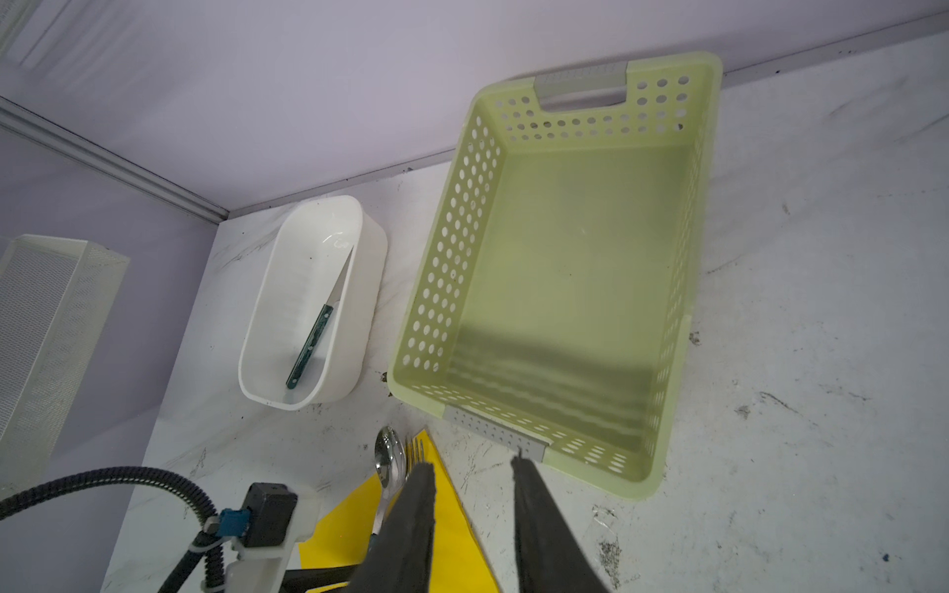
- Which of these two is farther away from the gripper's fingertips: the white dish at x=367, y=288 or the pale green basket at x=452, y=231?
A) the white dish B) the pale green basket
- A
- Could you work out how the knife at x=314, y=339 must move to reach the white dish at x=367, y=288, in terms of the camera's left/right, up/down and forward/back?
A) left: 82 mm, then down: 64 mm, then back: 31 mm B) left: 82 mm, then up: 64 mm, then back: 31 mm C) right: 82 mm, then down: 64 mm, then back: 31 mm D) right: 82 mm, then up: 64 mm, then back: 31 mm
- D
